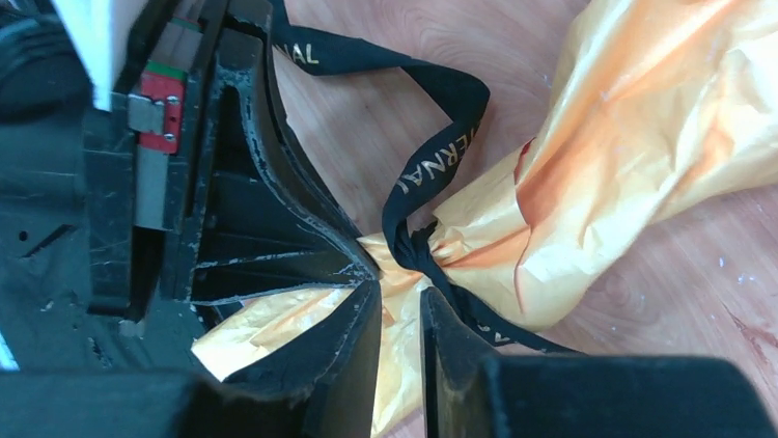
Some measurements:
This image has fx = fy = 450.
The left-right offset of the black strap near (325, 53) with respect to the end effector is 39 mm to the left.
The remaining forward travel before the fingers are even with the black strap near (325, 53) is 127 mm.
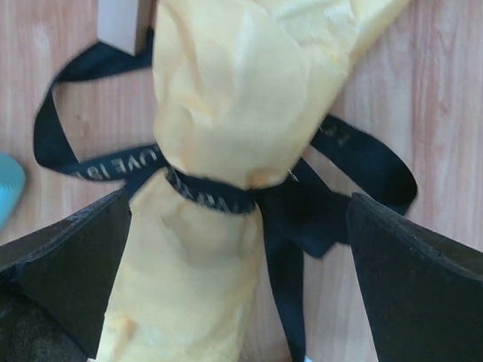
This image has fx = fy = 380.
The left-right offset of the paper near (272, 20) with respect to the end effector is 12 mm to the right.
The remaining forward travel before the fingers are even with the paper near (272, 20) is 41 mm.
